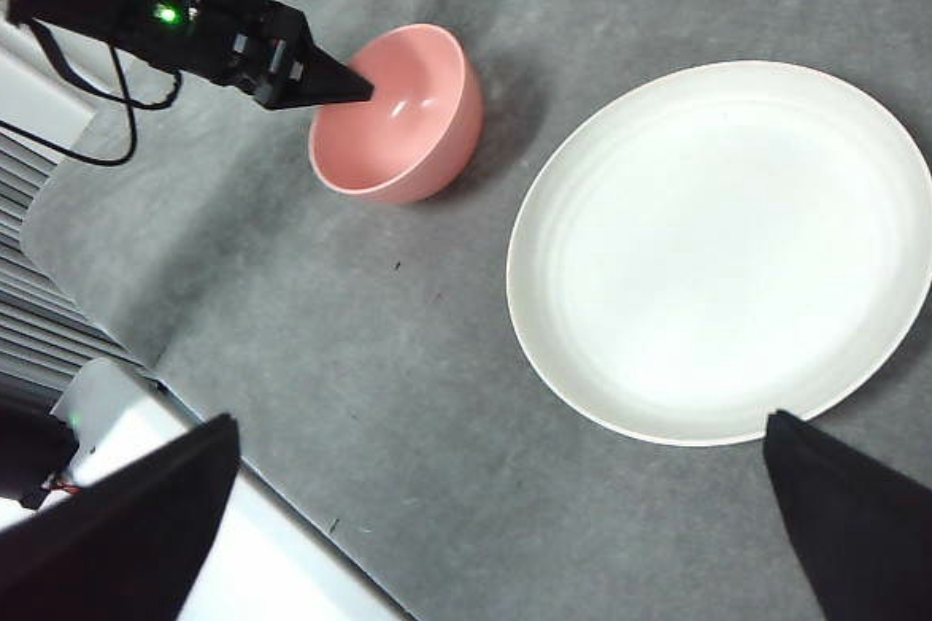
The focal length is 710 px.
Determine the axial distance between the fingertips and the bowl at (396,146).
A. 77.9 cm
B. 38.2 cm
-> B
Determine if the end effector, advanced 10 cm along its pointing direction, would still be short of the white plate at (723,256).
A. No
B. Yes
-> B
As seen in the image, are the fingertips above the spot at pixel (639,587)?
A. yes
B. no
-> A
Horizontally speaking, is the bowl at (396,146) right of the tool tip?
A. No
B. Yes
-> A
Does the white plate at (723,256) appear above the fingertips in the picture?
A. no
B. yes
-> B
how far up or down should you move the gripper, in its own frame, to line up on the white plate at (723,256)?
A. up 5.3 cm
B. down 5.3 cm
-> B
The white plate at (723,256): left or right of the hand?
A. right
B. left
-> A
